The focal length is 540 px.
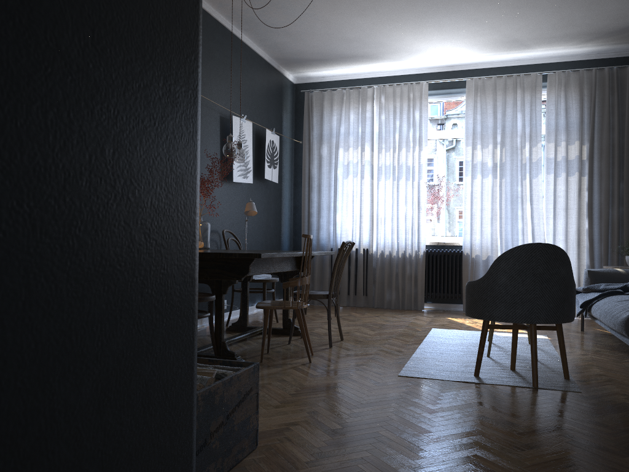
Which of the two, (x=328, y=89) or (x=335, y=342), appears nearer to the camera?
(x=335, y=342)

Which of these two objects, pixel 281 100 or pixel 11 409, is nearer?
pixel 11 409

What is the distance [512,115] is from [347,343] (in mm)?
3632

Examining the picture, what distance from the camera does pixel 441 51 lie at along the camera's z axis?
6.21m

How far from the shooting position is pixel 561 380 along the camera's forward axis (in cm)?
320

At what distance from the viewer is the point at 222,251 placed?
4044 mm

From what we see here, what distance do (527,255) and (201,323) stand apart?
3.07m

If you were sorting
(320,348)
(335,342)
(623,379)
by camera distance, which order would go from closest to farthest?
(623,379), (320,348), (335,342)

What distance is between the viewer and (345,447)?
2106 mm

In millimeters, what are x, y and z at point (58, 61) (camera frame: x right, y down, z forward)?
(-474, -339, 1006)

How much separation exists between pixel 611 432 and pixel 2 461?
232cm

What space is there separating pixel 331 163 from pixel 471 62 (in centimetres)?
208

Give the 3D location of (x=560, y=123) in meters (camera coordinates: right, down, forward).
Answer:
(2.77, -1.36, 6.12)

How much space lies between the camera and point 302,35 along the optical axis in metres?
5.78

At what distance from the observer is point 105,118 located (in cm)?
113

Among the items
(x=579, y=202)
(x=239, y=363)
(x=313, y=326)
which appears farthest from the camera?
(x=579, y=202)

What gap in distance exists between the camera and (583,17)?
523 centimetres

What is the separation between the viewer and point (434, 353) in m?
3.97

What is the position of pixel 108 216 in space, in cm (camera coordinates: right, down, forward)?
(-43, -6, 114)

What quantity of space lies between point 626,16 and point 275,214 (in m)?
4.21

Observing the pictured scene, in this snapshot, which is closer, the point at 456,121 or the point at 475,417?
the point at 475,417

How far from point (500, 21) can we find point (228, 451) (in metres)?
5.00

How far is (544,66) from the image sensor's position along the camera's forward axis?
6.38 metres
